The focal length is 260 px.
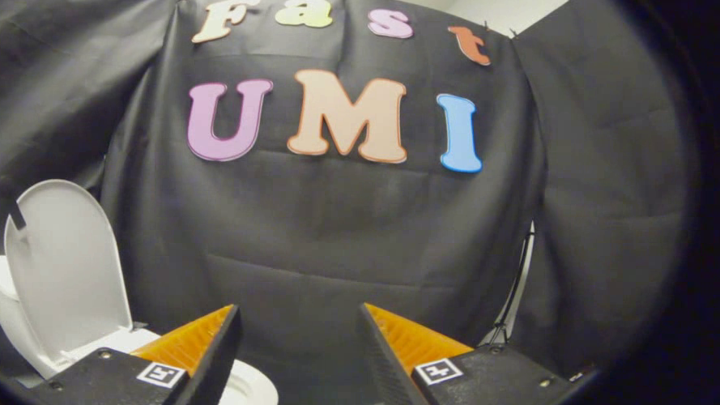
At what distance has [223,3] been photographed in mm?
640

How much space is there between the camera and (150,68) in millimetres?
572

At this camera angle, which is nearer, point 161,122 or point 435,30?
point 161,122

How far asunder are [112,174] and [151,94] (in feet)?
1.10

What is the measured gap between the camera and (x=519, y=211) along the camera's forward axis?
757 millimetres

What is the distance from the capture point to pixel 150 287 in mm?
524

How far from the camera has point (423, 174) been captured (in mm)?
709

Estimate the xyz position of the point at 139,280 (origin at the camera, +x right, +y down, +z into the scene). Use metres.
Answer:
(-0.614, 0.279, 0.518)

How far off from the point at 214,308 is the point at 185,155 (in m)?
0.50

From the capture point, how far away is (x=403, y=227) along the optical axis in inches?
26.97

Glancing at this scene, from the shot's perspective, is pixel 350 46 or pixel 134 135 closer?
pixel 134 135

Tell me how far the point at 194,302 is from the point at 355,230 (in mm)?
493

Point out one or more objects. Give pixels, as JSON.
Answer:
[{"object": "white toilet", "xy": [246, 399]}, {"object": "cable", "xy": [513, 298]}]

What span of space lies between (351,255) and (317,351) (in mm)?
336

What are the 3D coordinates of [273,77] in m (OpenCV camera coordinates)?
(-0.240, -0.427, 0.658)

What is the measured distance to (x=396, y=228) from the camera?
681 millimetres

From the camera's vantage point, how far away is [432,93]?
0.73 m
